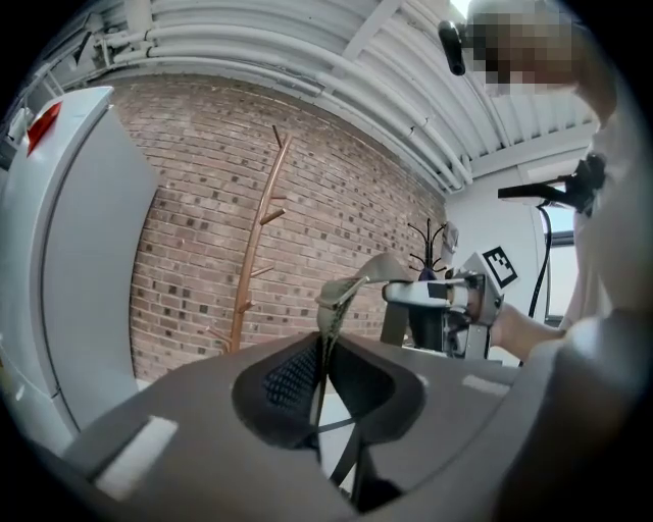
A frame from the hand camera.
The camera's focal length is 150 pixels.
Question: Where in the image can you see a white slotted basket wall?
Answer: I don't see any white slotted basket wall in this image.

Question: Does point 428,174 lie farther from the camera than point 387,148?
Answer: yes

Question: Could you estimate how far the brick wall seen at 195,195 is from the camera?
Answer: 630 mm

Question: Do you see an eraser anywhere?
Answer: no

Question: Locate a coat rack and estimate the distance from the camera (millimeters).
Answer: 253,250, 453 mm

